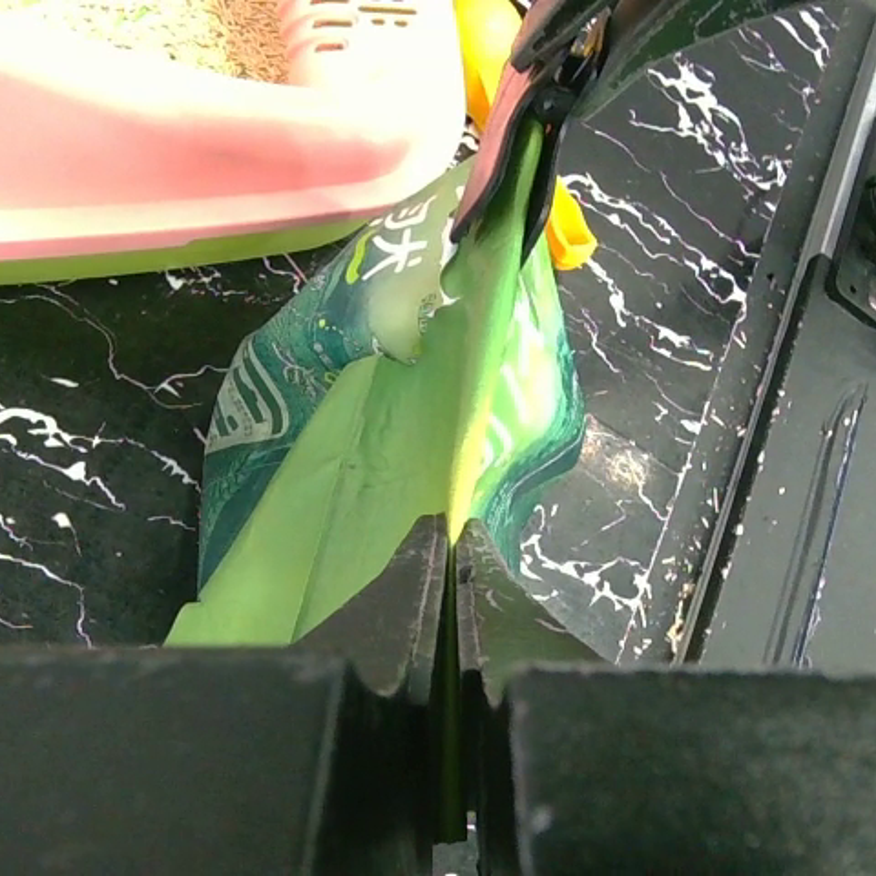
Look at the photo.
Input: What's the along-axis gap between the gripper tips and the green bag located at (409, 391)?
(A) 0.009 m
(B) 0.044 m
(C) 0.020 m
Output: B
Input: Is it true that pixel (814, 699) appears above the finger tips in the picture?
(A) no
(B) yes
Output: A
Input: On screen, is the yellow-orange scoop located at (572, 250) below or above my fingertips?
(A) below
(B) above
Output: B
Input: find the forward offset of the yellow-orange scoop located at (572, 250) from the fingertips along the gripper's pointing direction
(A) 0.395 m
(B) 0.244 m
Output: B
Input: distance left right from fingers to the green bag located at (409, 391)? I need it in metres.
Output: left: 0.011 m
